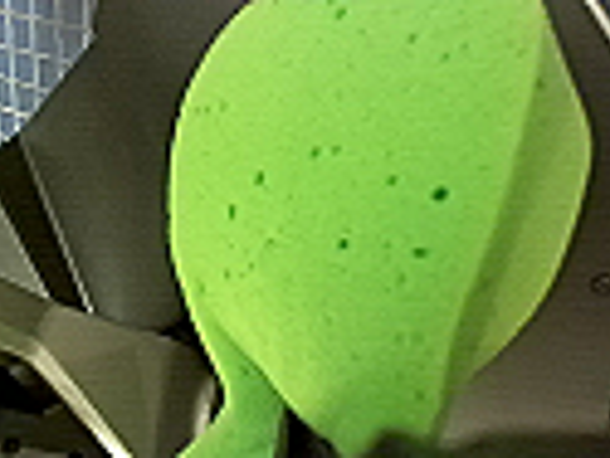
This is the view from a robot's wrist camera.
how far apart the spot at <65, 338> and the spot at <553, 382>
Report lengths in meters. 0.245 m
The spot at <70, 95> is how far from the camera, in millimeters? 359 mm
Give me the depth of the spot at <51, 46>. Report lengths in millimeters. 610 mm
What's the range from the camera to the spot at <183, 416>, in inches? 9.1 in
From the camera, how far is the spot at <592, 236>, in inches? 7.8 in
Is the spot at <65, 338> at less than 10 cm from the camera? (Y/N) N
